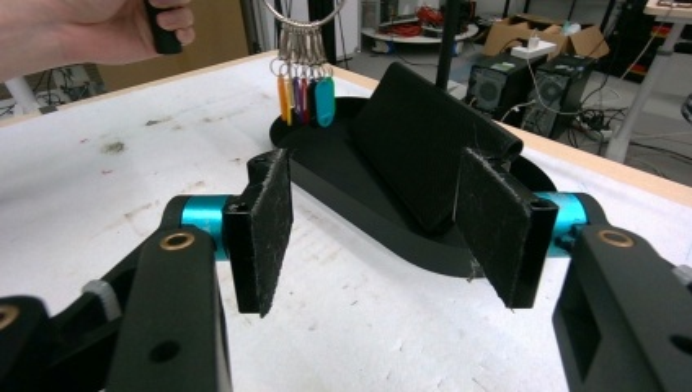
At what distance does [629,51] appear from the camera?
2150 millimetres

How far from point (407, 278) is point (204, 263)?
207 millimetres

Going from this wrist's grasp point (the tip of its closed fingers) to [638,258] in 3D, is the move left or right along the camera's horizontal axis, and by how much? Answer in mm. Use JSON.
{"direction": "right", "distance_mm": 44}

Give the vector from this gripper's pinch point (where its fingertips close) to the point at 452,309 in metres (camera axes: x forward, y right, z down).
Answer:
(0.121, 0.062, 0.069)

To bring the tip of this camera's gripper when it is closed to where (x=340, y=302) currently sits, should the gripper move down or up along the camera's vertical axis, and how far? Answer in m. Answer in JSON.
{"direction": "down", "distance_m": 0.066}

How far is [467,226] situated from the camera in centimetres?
10.2

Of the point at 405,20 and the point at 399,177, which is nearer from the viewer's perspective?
the point at 399,177

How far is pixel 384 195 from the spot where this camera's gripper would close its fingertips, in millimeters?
221

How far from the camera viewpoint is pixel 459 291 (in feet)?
0.803

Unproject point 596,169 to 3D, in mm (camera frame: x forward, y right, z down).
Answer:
(375, 267, -28)

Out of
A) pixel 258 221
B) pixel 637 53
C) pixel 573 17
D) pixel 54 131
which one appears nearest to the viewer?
pixel 258 221

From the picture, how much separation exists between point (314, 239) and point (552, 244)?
8.75 inches

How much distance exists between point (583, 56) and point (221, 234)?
2002 millimetres

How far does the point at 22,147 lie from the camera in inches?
16.65

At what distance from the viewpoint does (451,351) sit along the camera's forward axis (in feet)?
0.690

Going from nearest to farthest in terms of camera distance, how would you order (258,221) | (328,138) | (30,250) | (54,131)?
(258,221) < (30,250) < (328,138) < (54,131)

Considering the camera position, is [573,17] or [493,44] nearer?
[493,44]

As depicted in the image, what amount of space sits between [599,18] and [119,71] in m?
3.327

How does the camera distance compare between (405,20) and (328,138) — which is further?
(405,20)

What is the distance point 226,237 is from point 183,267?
0.015 m

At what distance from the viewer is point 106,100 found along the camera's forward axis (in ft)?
1.761

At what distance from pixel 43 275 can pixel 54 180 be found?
0.147m

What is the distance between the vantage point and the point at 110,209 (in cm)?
32.5

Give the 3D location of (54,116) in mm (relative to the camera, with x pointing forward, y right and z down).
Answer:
(492, -407, -110)

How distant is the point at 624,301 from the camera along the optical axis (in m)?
0.054

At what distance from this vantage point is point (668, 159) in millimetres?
1509

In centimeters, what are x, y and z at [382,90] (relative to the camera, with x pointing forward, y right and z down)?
(38.1, 4.0, -11.2)
